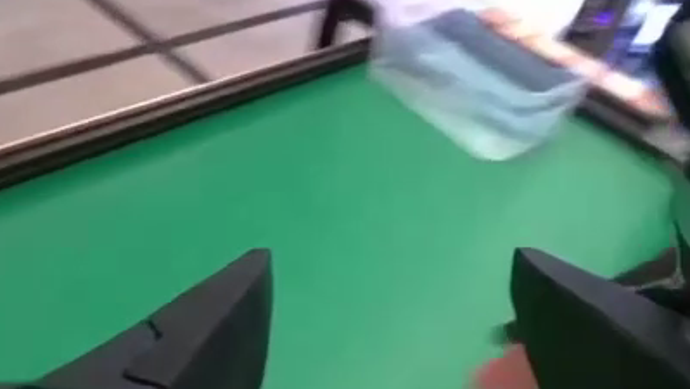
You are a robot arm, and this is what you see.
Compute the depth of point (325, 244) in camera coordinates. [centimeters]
40.2 cm
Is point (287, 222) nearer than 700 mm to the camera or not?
yes
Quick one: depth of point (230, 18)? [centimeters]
239.7 cm
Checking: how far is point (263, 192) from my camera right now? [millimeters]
427 mm
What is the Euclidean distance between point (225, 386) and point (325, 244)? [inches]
12.8 in
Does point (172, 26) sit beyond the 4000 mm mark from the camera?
no
